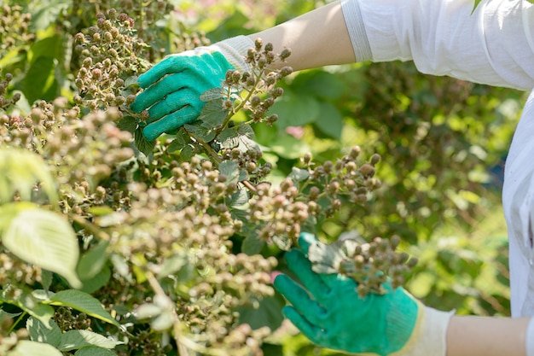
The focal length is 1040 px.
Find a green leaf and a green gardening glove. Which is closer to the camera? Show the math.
Green leaf: pixel (82, 304), depth ≈ 134.4 cm
Green gardening glove: pixel (186, 84), depth ≈ 154.9 cm
Compare the depths: 134.4 < 154.9
Answer: green leaf
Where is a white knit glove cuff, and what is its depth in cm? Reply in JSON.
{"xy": [235, 51], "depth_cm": 164.3}
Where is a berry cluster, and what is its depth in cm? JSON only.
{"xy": [363, 262], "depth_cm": 131.7}
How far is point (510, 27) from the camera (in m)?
1.65
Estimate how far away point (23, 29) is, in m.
1.88
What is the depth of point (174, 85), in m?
1.54
